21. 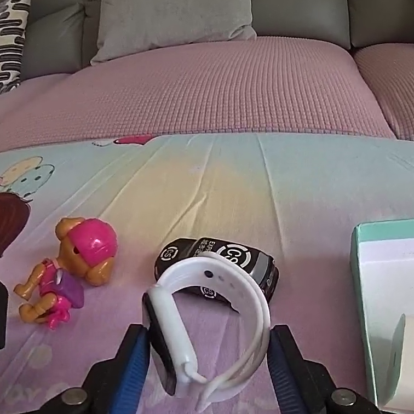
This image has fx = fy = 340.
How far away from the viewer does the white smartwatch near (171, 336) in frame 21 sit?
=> 0.108 meters
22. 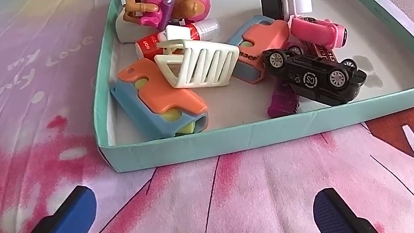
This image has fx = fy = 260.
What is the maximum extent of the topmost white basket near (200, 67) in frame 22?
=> 0.056 meters
